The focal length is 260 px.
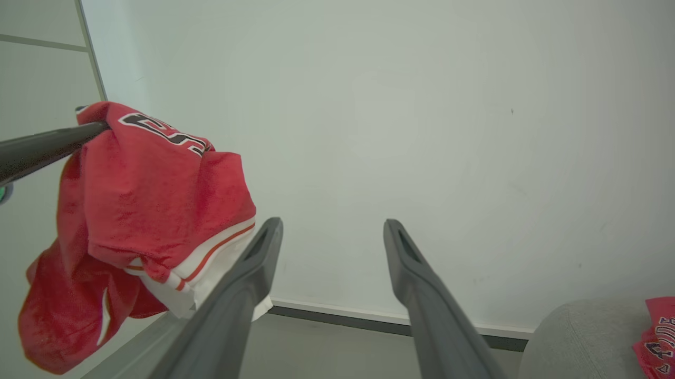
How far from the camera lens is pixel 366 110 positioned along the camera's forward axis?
593mm

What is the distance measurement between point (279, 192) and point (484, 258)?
564 millimetres

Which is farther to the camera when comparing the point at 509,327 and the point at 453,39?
the point at 509,327

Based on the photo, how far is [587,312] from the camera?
1.074 feet

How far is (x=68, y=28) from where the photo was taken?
56.4cm

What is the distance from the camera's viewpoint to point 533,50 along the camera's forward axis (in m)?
0.449

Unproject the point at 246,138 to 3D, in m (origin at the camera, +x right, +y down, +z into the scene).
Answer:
(-0.256, -0.207, 0.734)

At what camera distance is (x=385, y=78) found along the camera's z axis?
0.557m

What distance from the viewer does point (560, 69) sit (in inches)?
17.43

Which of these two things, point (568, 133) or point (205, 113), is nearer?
point (568, 133)

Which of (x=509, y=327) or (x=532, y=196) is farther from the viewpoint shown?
(x=509, y=327)

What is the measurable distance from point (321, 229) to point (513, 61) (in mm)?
573

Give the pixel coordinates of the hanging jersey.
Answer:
(153, 210)

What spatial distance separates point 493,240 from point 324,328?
56.5cm

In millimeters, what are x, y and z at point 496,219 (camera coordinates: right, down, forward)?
(359, 20, 567)

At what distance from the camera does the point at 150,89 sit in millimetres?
805

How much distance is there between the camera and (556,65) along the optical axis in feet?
1.454

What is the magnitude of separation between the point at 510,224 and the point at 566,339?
0.287m
